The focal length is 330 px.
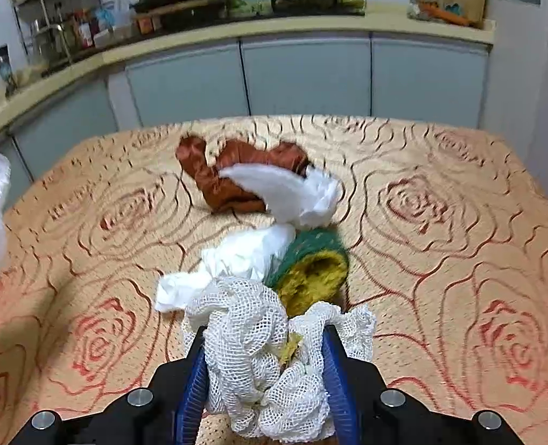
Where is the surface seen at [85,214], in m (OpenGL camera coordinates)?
(-0.191, 0.012, -0.299)

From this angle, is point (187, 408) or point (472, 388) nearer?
point (187, 408)

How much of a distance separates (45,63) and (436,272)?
1284 millimetres

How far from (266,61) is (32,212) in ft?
2.42

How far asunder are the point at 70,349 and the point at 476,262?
282mm

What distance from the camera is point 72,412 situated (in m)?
0.14

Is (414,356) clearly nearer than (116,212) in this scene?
Yes

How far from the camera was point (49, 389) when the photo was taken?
0.497ft

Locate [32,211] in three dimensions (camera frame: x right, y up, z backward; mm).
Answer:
(-295, 22, -328)

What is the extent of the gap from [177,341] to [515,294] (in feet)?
0.72

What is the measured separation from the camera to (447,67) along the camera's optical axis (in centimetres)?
80.3

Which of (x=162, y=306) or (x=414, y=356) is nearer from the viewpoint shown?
(x=414, y=356)

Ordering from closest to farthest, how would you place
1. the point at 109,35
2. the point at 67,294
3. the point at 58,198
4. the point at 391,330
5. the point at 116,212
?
1. the point at 391,330
2. the point at 67,294
3. the point at 116,212
4. the point at 58,198
5. the point at 109,35

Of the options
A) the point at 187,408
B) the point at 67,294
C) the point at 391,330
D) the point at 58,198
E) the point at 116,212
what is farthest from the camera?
the point at 58,198

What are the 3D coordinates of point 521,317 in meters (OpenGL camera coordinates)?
(0.157, -0.055, -0.160)

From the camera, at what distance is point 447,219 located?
0.781 ft

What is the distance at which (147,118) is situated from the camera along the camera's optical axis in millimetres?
975

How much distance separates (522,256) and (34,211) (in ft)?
1.62

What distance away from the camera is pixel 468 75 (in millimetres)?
802

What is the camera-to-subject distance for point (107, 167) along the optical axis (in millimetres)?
379

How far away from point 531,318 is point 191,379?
203 mm

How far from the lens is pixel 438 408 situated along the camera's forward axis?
0.427 ft

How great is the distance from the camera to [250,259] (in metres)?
0.18
